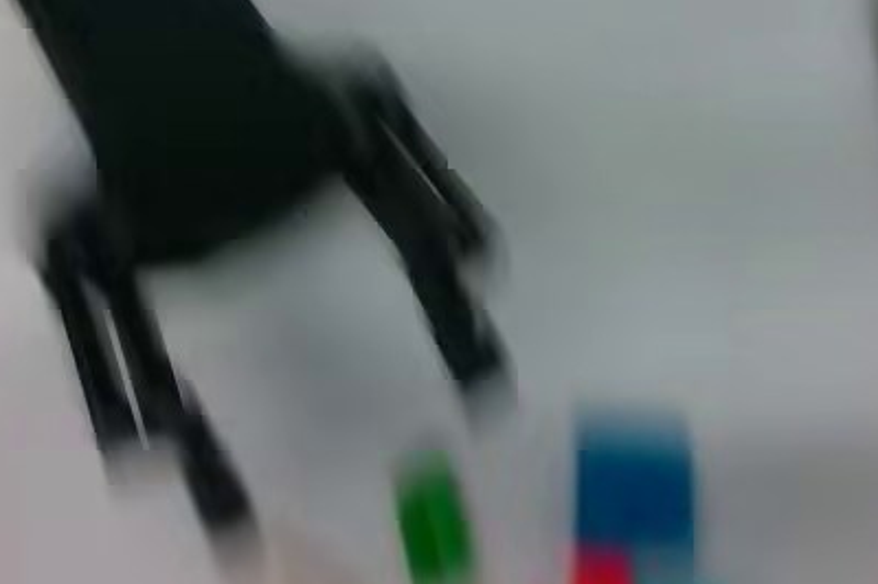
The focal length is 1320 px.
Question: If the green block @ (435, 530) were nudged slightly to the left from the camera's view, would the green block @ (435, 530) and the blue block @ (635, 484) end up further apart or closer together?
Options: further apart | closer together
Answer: further apart

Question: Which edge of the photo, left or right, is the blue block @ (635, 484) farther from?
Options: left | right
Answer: left

